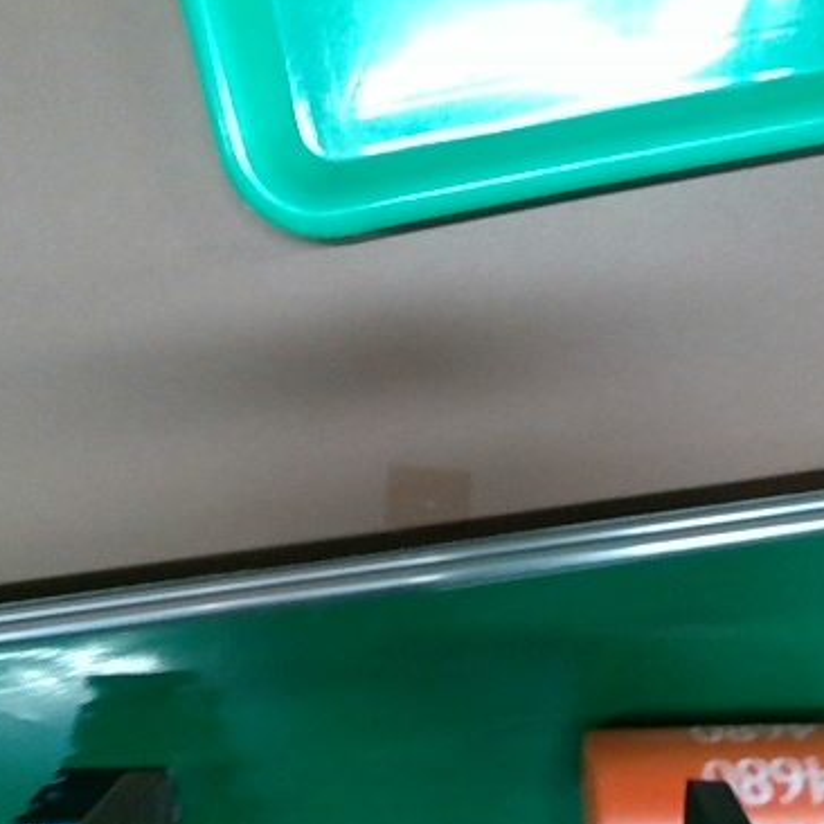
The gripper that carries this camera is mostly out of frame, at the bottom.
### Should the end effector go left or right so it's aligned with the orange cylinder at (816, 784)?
Right.

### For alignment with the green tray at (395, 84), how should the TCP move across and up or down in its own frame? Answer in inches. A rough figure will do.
1 in left, then 7 in up.

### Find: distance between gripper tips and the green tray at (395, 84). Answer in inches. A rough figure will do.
About 8 in.

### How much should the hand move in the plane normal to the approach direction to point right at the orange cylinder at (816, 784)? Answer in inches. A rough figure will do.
4 in right, then 1 in down.

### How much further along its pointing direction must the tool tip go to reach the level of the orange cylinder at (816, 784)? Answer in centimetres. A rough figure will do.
About 6 cm.

